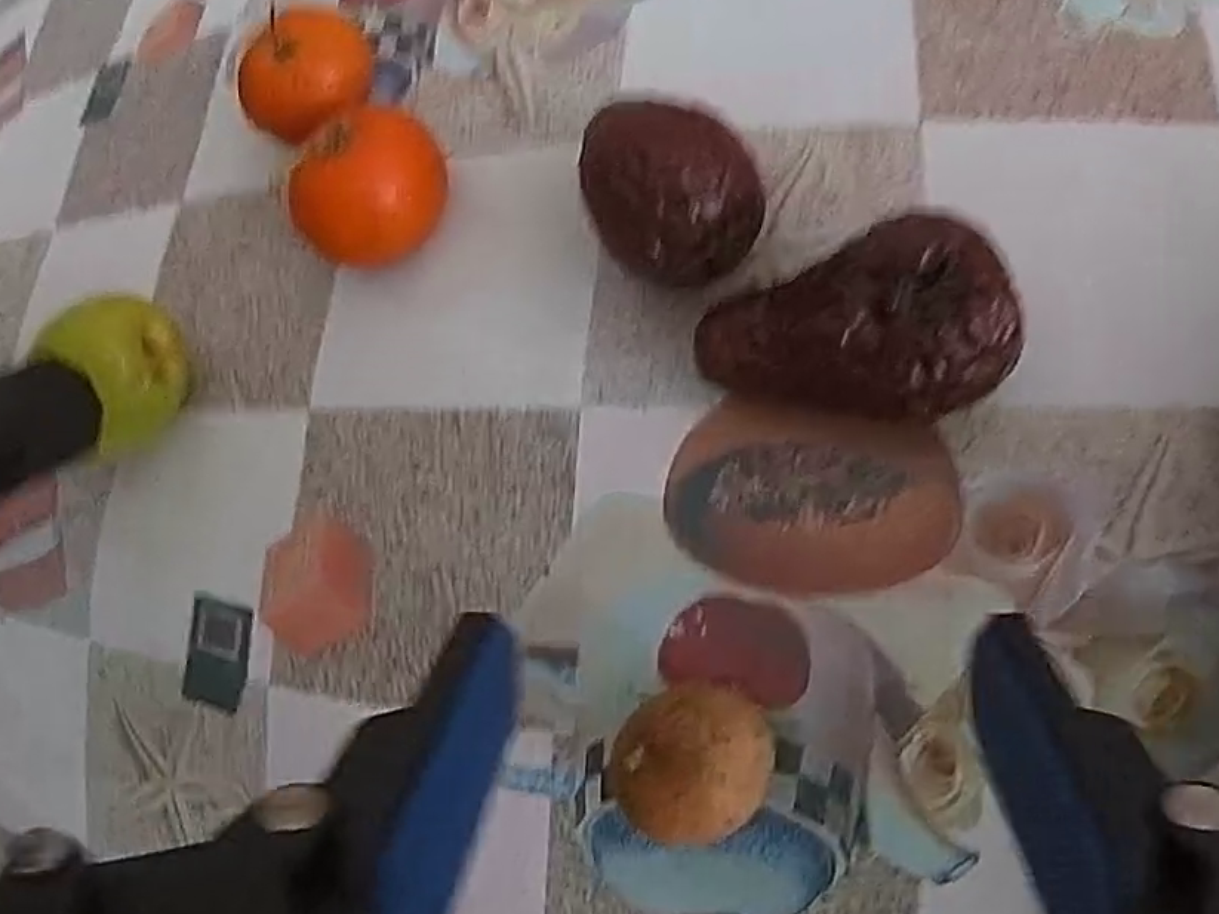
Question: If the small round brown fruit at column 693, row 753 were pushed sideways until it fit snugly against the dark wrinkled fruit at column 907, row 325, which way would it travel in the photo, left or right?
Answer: right

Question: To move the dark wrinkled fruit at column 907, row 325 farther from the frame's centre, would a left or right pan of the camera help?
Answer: left

